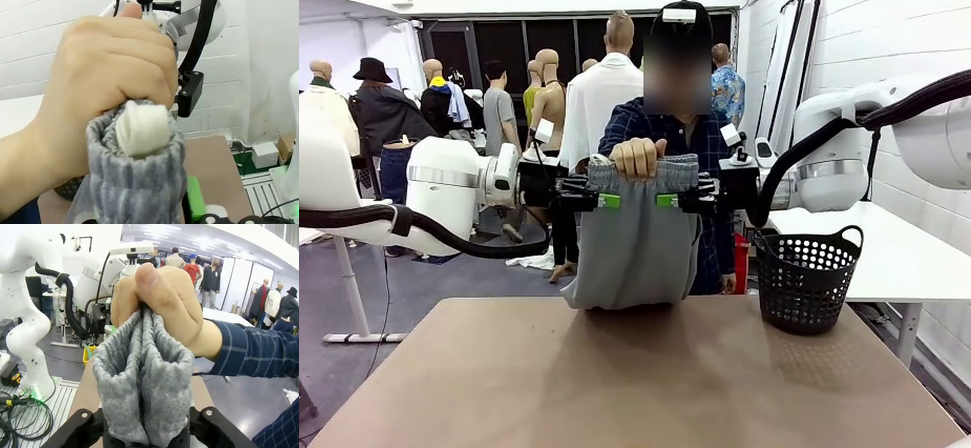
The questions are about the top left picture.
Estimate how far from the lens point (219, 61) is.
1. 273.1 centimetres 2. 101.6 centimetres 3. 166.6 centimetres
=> 3.
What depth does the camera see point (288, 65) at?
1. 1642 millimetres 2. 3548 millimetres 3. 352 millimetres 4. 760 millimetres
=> 1.
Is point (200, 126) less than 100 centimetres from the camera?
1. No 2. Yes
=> 1.
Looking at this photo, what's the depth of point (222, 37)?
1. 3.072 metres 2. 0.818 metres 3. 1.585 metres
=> 3.
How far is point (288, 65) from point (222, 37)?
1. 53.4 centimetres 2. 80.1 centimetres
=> 1.
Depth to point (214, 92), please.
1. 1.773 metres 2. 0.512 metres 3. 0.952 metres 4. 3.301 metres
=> 1.
